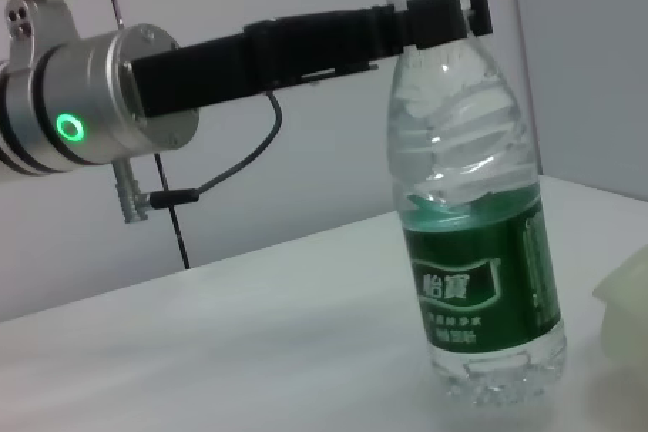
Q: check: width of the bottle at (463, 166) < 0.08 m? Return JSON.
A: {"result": true}
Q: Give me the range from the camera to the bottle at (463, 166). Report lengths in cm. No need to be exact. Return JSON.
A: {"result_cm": 34}
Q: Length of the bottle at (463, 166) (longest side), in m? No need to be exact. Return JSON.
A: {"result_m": 0.15}
